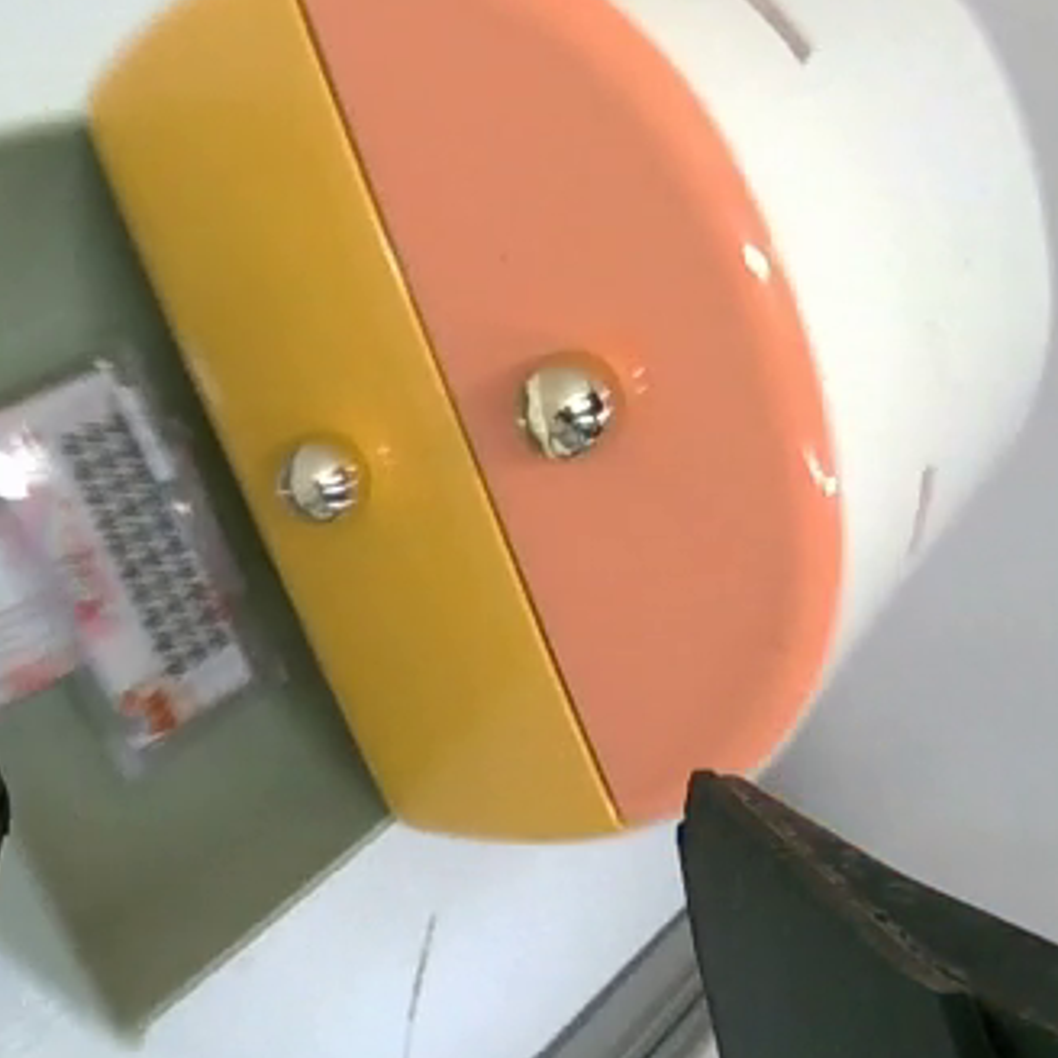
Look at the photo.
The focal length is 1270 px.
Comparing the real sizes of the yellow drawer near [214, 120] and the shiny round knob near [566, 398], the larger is the yellow drawer.
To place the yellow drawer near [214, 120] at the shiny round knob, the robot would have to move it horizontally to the right in the image.
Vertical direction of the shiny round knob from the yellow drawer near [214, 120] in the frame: down
